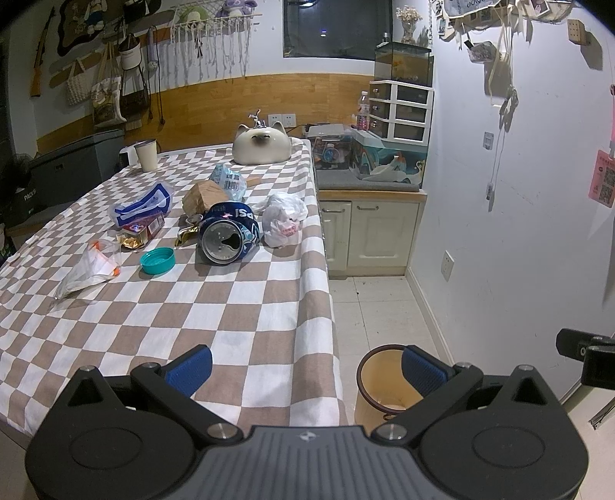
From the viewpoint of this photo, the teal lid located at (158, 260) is 13.9 inches away.
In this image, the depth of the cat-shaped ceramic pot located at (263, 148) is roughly 29.0 inches.
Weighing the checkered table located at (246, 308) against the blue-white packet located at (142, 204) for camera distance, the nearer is the checkered table.
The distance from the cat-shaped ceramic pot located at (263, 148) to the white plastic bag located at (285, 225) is 19.1 inches.
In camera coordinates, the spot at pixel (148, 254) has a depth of 13.9 inches.
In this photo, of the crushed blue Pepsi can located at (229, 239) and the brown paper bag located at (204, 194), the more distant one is the brown paper bag.
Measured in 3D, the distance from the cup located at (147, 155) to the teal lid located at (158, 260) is 26.2 inches.
